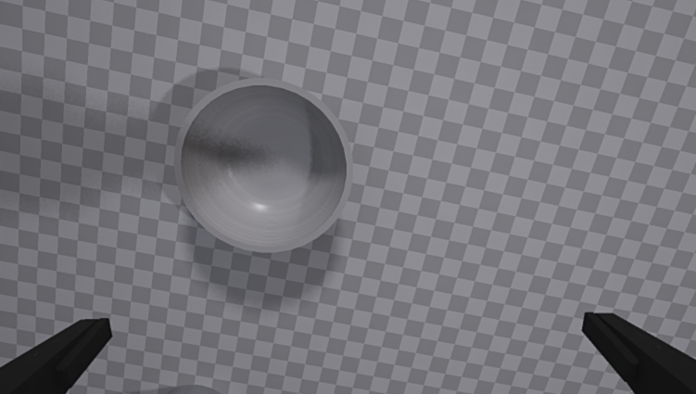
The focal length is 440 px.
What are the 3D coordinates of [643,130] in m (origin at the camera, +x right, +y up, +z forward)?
(0.146, 0.033, 0.220)

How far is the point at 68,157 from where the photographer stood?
0.22 metres

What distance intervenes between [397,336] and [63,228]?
0.614 feet

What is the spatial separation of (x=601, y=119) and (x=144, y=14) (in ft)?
0.73

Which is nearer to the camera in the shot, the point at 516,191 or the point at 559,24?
the point at 559,24

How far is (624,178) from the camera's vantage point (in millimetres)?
227

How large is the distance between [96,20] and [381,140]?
143 millimetres

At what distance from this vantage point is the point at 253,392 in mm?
261

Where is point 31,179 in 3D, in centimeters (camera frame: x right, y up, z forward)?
(-15.9, 0.9, 22.2)

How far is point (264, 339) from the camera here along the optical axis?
0.823ft

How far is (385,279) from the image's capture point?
241 millimetres

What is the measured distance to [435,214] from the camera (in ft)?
0.76

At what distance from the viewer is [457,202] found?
0.23 meters

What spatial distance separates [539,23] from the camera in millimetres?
205

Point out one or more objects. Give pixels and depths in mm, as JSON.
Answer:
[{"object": "bowl", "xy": [263, 165], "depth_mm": 218}]

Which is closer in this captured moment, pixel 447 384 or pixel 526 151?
pixel 526 151

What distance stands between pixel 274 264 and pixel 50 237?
0.12 metres
